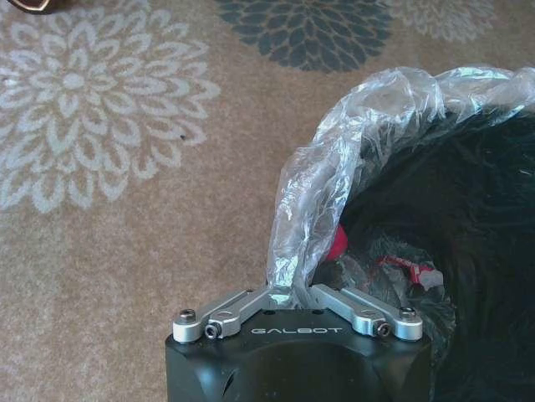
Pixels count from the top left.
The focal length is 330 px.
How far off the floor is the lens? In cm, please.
45.6 cm
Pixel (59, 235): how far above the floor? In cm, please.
0.0 cm
